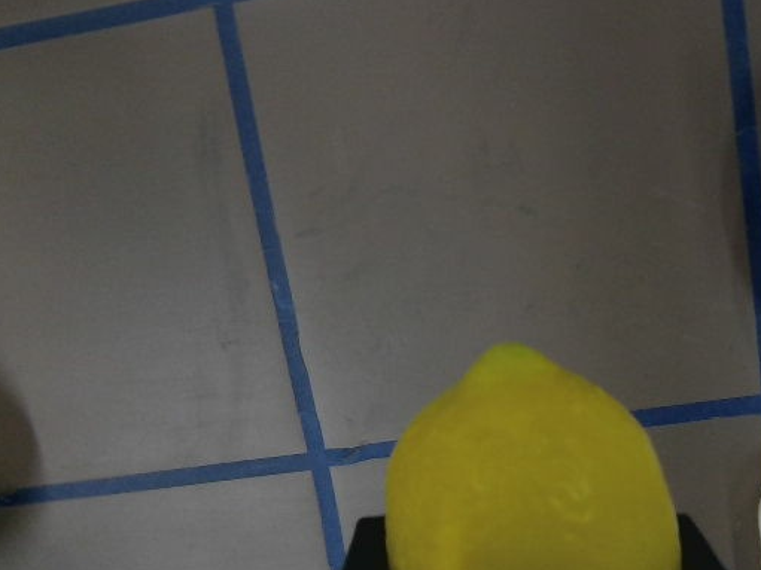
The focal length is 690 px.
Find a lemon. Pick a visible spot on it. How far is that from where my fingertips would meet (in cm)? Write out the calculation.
Where the fingertips would meet: pixel (523, 551), depth ≈ 16.0 cm
Lemon: pixel (533, 546), depth ≈ 12.0 cm
Forward = object depth − fingertip depth = 12.0 − 16.0 = -4.0 cm
Right of the fingertips ≈ -0.1 cm
Down from the fingertips ≈ -1.5 cm
Total distance = √(forward² + right² + down²) = √((-4.0)² + (-0.1)² + (-1.5)²) = 4.3 cm
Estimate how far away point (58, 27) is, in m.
0.34
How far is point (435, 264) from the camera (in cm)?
34.6
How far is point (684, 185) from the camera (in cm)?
33.2
